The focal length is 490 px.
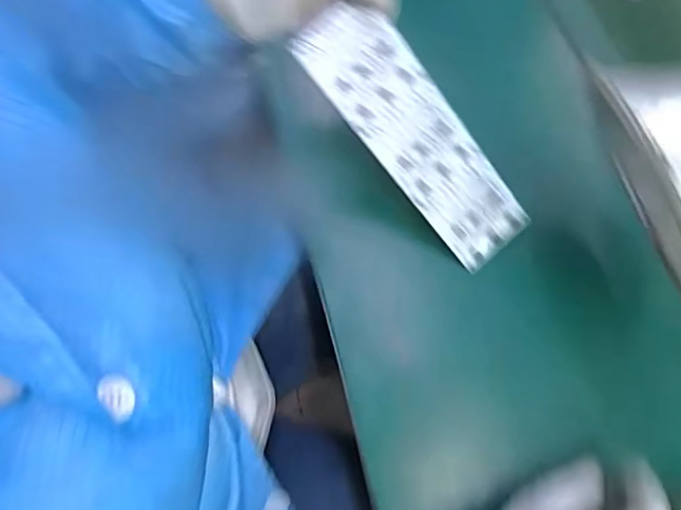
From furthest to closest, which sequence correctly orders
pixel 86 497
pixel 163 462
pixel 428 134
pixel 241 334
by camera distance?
pixel 241 334, pixel 428 134, pixel 163 462, pixel 86 497

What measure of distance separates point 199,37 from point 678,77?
31.6cm

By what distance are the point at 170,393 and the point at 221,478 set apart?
0.131m

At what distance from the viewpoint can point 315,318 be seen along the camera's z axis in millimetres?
594

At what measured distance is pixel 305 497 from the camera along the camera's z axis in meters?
0.473

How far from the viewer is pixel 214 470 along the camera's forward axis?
374mm

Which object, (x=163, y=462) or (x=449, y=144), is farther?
(x=449, y=144)

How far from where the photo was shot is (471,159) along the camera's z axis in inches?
14.59

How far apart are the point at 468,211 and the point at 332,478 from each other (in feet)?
0.931

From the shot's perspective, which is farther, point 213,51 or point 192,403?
point 213,51

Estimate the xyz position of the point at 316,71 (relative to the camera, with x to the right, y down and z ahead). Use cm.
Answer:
(-1.5, -12.7, 33.8)

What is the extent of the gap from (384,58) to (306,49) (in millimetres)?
55

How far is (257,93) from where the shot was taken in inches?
16.15

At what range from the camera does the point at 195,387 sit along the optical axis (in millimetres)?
295

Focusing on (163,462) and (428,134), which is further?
(428,134)

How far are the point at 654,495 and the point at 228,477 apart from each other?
28.6cm

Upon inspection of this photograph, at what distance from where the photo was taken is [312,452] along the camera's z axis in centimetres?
50.6

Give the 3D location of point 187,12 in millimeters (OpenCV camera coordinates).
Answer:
(-105, -170, 350)

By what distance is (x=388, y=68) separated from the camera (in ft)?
1.133

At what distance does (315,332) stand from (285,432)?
0.115 metres

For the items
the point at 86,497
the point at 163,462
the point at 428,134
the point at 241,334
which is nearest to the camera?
the point at 86,497

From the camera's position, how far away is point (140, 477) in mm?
254

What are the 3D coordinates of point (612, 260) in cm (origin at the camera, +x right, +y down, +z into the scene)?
(24.2, 0.4, 41.5)
